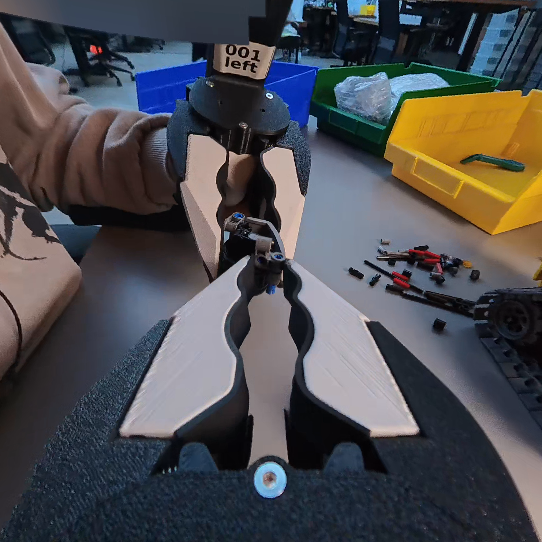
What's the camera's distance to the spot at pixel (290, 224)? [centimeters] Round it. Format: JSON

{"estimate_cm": 18}

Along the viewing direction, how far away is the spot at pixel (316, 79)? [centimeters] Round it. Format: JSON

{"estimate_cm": 60}

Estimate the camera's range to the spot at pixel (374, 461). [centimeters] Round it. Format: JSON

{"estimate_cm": 6}

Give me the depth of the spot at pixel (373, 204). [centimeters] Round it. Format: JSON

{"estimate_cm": 41}

